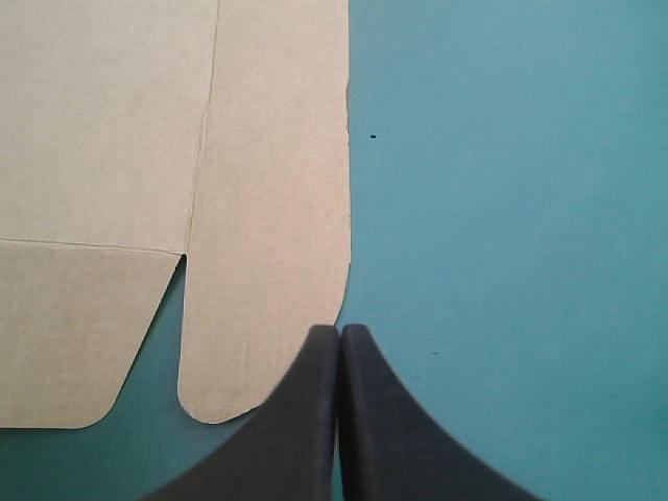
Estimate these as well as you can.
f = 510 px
<question>Estimate the distance from the camera to the spot at x=309, y=267. (in cm) Number only.</question>
<answer>30.9</answer>
<question>Along the viewing direction, how far away is the spot at x=648, y=177 (cm)? Number only.</question>
<answer>34.6</answer>
<question>Estimate the distance from the camera to the spot at x=230, y=378. (in cm) Number only.</question>
<answer>28.0</answer>
<question>20 cm — is the spot at x=558, y=128 closer than that to the camera? Return a boolean.</question>
<answer>False</answer>
<question>What's the z-distance of the spot at x=576, y=204 from the camera (cm)? Number only.</question>
<answer>33.7</answer>
<question>What's the distance from my viewpoint to the spot at x=442, y=138 (cm)? Number only.</question>
<answer>35.4</answer>
